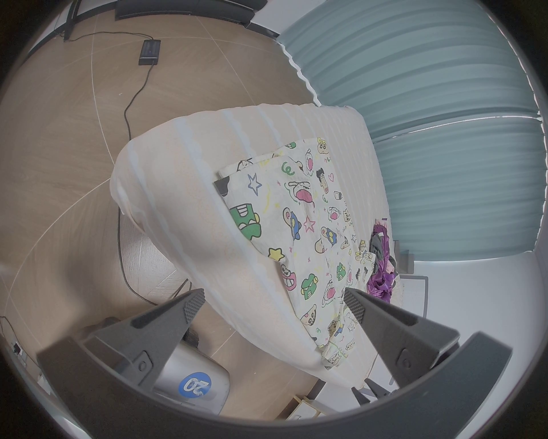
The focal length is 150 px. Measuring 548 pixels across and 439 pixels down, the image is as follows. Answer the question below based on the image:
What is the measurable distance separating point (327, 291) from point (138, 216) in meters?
0.369

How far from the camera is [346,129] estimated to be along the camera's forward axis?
1.842 feet

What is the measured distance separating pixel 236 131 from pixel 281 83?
4.312ft

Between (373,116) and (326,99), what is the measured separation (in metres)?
0.531

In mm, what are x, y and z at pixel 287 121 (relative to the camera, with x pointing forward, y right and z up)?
(275, 30, 203)

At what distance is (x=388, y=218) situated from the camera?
1137 millimetres

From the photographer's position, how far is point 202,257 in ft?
0.512

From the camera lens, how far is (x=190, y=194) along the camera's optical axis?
145 millimetres

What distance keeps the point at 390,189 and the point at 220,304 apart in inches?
74.13

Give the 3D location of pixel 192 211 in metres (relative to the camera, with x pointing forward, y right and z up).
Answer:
(0.146, -0.087, 0.008)

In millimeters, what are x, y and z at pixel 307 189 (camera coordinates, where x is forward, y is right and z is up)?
(237, 57, 48)

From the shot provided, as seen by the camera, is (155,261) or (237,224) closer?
(237,224)

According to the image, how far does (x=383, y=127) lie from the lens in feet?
3.592

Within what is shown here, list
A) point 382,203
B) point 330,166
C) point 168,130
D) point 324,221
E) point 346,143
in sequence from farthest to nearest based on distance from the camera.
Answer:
1. point 382,203
2. point 346,143
3. point 330,166
4. point 324,221
5. point 168,130

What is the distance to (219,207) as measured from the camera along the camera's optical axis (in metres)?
0.159

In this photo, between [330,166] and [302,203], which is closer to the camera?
[302,203]

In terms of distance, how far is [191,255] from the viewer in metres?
0.154

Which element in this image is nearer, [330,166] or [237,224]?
[237,224]

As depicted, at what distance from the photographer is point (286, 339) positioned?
228 mm

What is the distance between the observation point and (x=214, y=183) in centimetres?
15.8

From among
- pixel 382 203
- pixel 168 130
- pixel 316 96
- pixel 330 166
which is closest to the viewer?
pixel 168 130

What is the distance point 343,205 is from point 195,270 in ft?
1.252

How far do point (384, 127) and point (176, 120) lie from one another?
5.640ft
